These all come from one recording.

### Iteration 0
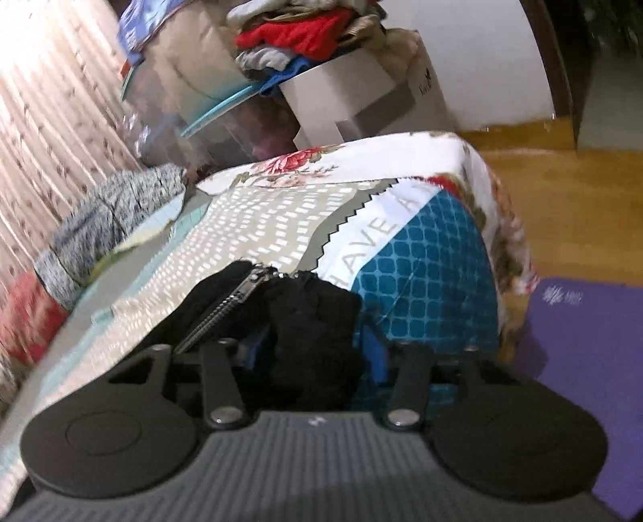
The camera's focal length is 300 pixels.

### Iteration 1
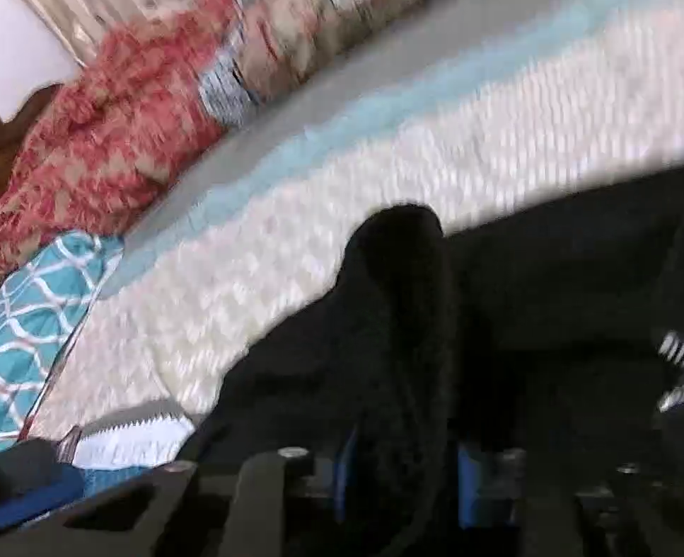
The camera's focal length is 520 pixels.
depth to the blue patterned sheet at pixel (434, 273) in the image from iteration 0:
20.0 cm
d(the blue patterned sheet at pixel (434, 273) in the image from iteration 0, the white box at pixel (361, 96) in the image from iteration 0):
44.1 cm
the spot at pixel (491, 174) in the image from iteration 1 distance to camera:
28.6 cm
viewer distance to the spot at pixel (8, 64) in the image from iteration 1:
119.4 cm
